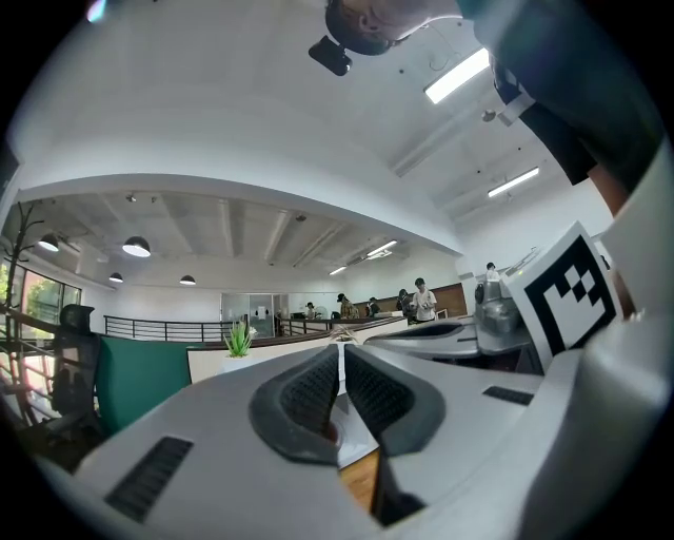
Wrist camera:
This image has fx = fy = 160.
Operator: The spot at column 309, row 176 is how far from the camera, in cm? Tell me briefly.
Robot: The estimated depth of the spot at column 309, row 176 from the camera is 146.7 cm.
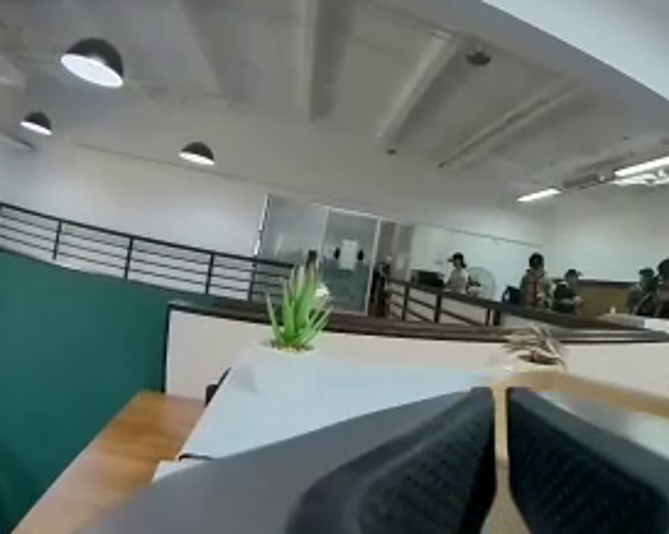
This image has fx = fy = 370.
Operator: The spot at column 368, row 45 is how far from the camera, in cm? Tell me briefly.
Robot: The estimated depth of the spot at column 368, row 45 from the camera is 379.7 cm.
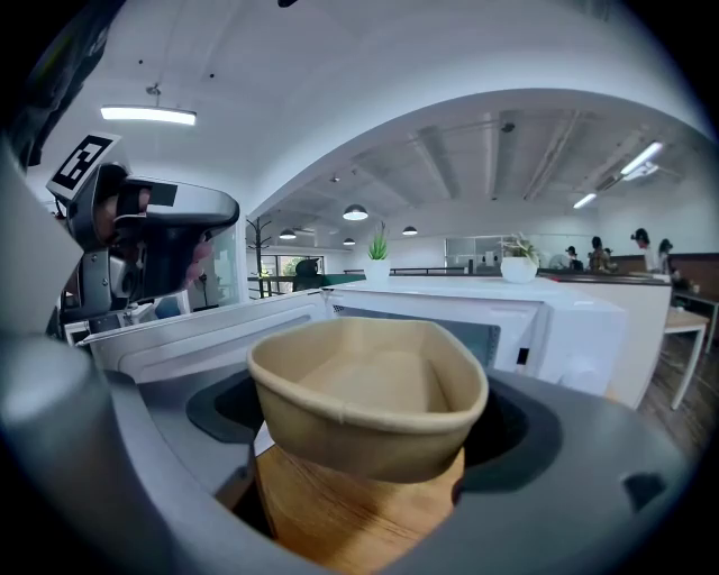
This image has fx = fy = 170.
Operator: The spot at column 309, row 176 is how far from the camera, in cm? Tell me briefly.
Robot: The estimated depth of the spot at column 309, row 176 from the camera is 171.9 cm.
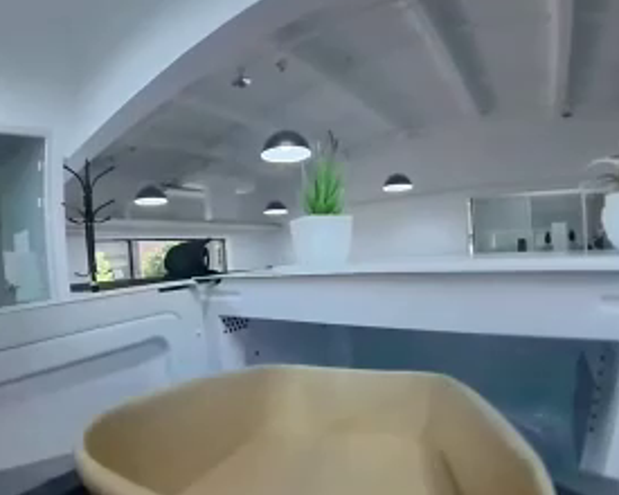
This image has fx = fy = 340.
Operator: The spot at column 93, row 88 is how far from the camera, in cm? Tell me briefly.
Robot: The estimated depth of the spot at column 93, row 88 from the camera is 245.8 cm.
